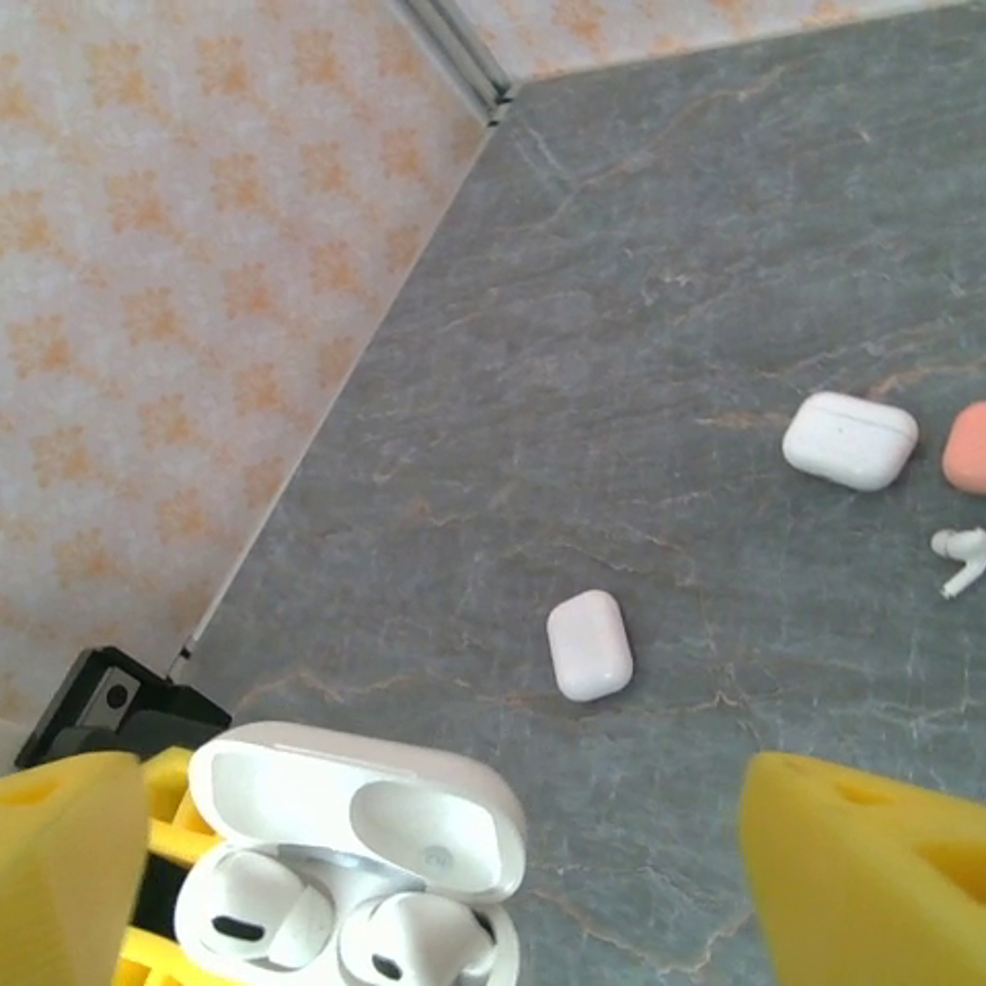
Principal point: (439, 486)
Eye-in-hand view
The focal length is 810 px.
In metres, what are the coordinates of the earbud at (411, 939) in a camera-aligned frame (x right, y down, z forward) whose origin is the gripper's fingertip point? (-0.004, 0.030, 0.022)
